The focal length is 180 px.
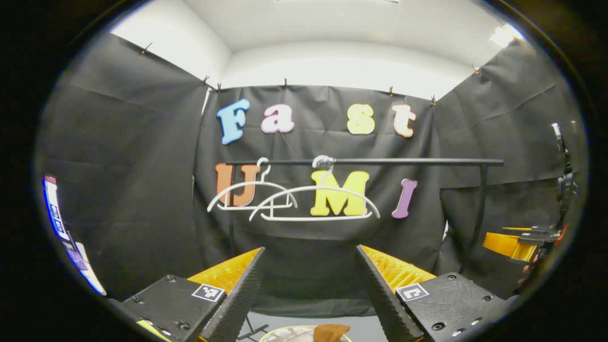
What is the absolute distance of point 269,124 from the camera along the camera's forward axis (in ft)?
3.451

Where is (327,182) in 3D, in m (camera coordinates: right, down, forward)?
(0.127, 0.068, 0.939)

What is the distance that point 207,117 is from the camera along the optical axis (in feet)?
3.492

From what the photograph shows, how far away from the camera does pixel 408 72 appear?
1.431 meters

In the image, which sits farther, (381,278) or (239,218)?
(239,218)

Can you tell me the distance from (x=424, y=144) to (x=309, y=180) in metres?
0.737

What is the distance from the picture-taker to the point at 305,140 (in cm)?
101.5

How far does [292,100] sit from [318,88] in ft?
0.638

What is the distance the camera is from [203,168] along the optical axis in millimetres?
989

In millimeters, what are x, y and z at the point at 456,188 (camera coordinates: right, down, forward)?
(805, 110, 678)

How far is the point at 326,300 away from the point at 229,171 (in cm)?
110.6

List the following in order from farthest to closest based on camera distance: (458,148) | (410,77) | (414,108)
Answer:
(410,77) > (414,108) > (458,148)

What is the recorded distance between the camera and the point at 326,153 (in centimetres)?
98.1

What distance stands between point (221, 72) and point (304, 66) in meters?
1.175

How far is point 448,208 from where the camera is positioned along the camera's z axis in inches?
28.10

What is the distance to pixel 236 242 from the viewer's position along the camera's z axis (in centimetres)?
92.5

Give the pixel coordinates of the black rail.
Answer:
(404, 162)

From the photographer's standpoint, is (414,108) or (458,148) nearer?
(458,148)
